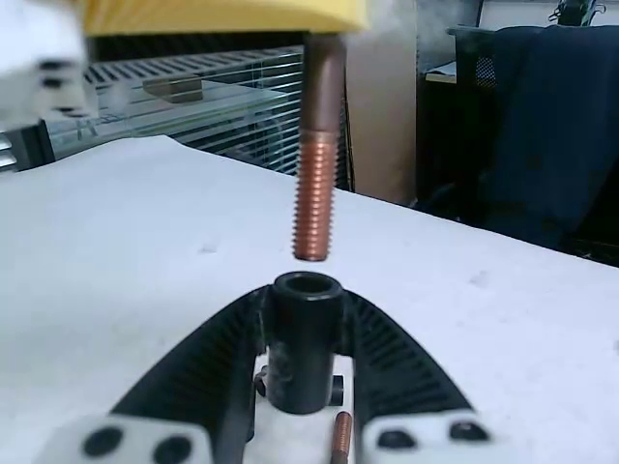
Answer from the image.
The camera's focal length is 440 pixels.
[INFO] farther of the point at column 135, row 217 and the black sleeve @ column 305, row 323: the point at column 135, row 217
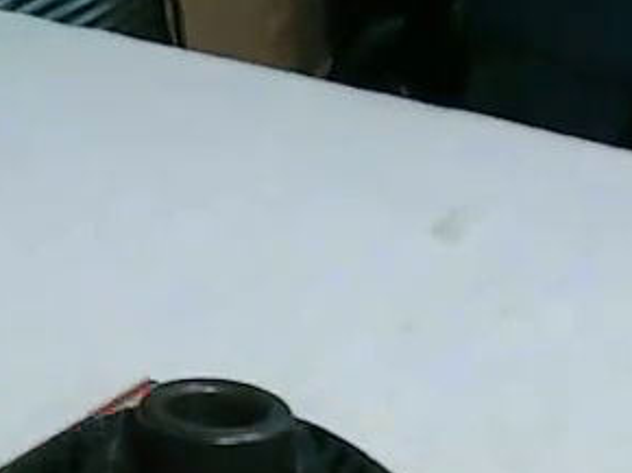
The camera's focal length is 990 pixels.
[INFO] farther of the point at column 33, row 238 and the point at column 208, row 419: the point at column 33, row 238
